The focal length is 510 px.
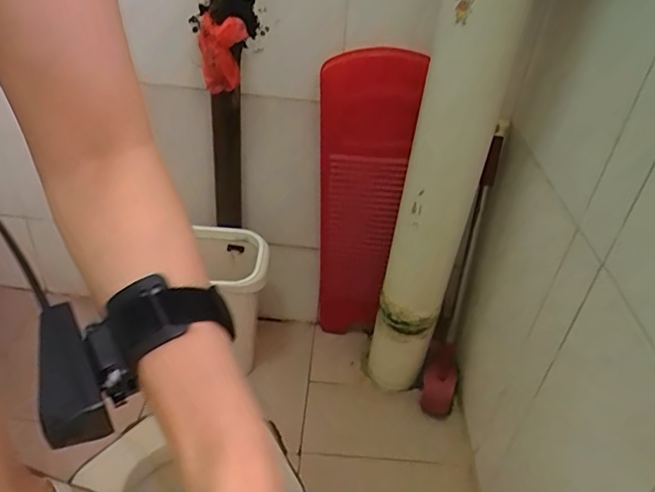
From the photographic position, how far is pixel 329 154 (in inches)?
34.53

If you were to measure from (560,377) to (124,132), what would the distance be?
636 millimetres

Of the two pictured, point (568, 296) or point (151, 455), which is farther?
point (151, 455)

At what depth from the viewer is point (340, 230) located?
96.4cm

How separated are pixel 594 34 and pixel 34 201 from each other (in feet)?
3.23

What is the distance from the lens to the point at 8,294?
104.3cm

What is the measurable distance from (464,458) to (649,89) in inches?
25.89

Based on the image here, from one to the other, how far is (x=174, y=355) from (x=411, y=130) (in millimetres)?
633

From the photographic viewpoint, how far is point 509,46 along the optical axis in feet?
2.26

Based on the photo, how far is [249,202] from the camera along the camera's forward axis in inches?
37.26

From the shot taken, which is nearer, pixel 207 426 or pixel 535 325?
pixel 207 426

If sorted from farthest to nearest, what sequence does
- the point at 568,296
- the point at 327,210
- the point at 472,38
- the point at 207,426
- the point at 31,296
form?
1. the point at 31,296
2. the point at 327,210
3. the point at 472,38
4. the point at 568,296
5. the point at 207,426

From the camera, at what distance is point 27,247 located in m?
1.04

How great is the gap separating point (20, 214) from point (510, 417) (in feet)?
3.19

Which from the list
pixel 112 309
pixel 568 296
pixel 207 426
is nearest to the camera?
pixel 207 426

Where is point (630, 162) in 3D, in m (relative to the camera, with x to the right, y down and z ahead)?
(0.384, -0.106, 0.648)

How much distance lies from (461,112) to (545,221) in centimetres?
20.5

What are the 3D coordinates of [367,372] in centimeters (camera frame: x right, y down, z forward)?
(8.2, 25.5, 103.3)

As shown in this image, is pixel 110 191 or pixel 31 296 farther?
pixel 31 296

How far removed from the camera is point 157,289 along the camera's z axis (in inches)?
10.20

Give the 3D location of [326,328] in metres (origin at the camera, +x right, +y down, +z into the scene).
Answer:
(-0.002, 0.183, 1.136)

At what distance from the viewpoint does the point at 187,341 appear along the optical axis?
25.0cm

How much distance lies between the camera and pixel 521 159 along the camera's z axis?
0.81 metres
